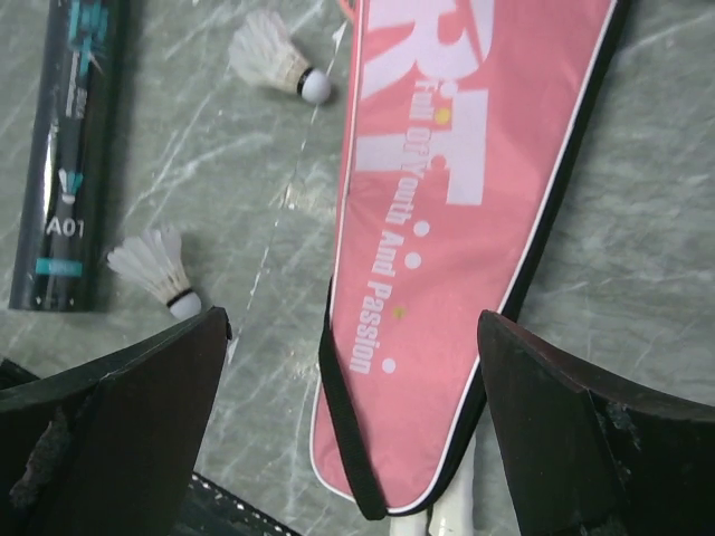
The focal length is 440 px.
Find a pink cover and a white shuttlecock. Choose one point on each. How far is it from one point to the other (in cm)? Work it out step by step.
Pink cover: pixel (467, 88), depth ≈ 31.5 cm
White shuttlecock: pixel (264, 56), depth ≈ 36.8 cm
Gap in the image plane ≈ 16.6 cm
Depth gap = 36.8 - 31.5 = 5.3 cm
Total distance = √(gap in the image plane² + depth gap²) = √(16.6² + 5.3²) = 17.4 cm
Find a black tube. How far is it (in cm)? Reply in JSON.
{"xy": [60, 223], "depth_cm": 40.6}
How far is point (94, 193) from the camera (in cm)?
43.0
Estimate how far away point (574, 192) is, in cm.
32.0
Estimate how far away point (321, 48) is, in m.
0.400
